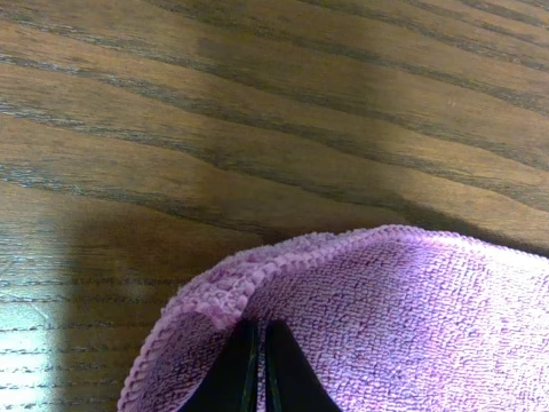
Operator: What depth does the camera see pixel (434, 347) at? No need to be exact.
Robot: The camera is 4 in from pixel (434, 347).
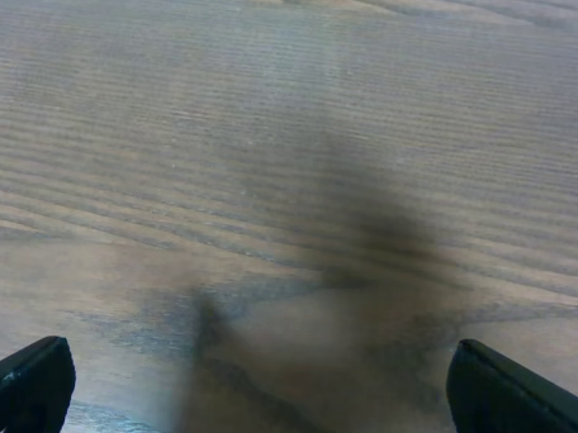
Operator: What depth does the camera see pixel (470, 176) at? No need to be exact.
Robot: The camera is 8 in from pixel (470, 176).
